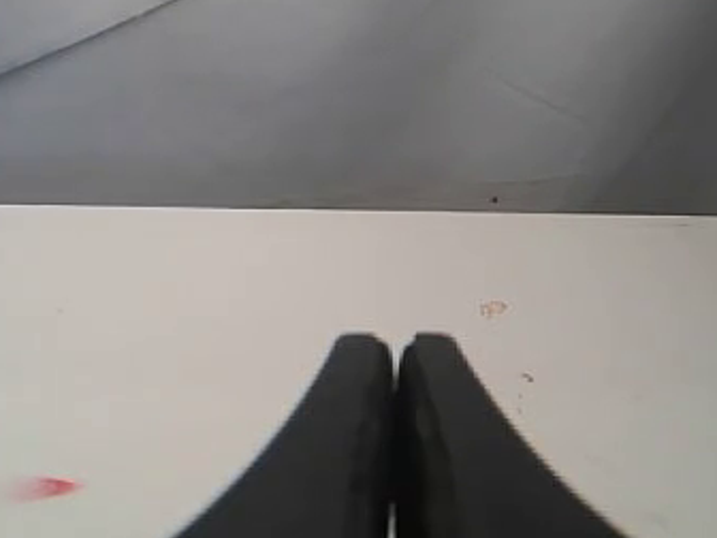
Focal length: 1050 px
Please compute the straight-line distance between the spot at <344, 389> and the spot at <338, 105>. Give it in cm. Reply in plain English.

The spot at <338, 105> lies at a distance from the spot at <344, 389> of about 88.4 cm.

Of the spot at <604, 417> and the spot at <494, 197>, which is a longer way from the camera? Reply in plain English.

Out of the spot at <604, 417> and the spot at <494, 197>, the one further from the camera is the spot at <494, 197>.

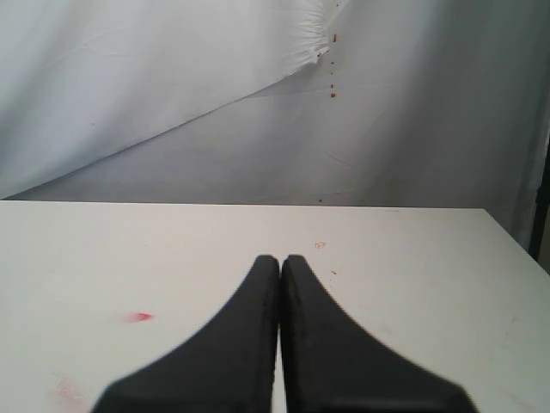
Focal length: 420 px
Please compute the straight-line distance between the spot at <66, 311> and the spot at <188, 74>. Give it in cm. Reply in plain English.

The spot at <188, 74> lies at a distance from the spot at <66, 311> of about 58.4 cm.

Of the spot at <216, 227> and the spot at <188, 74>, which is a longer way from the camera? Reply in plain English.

Out of the spot at <216, 227> and the spot at <188, 74>, the one further from the camera is the spot at <188, 74>.

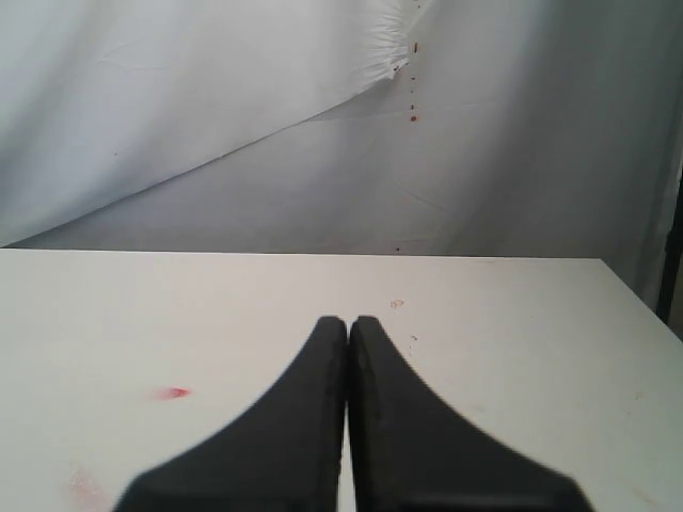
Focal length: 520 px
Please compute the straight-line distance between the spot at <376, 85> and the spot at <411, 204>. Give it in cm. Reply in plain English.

The spot at <411, 204> lies at a distance from the spot at <376, 85> of about 22.4 cm.

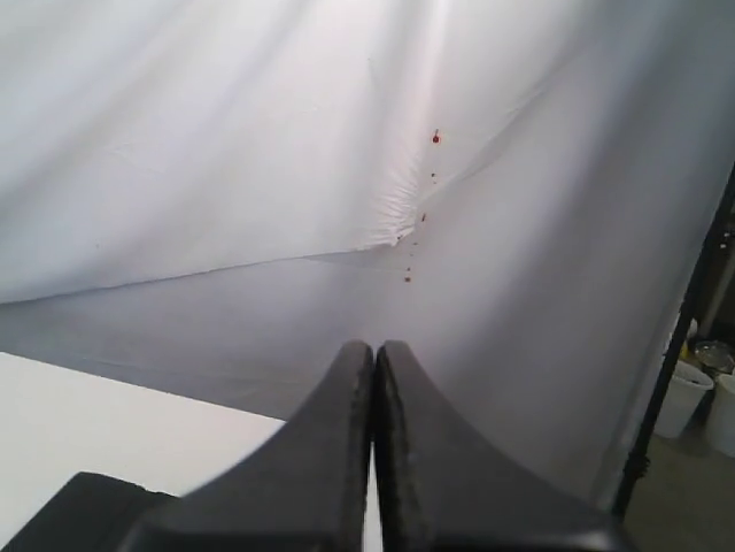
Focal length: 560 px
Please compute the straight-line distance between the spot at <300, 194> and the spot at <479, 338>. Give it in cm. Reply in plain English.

The spot at <479, 338> lies at a distance from the spot at <300, 194> of about 40.6 cm.

